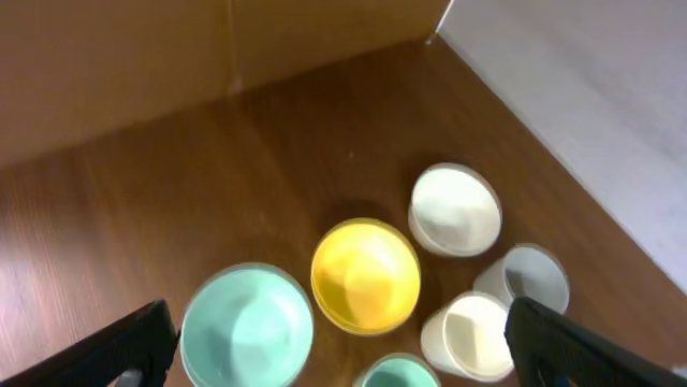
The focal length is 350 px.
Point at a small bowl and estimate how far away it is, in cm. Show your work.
Position in the image: (366, 268)
Endpoints: (311, 276), (420, 276)
Size in the image = 420 − 311 = 109 px
Physical size ≈ 12.2 cm
Depth = focal length × physical size / size in the image = 350 × 12.2 / 109 = 39.2 cm
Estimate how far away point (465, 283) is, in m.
0.448
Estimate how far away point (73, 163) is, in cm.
42.6
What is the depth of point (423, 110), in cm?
58.8
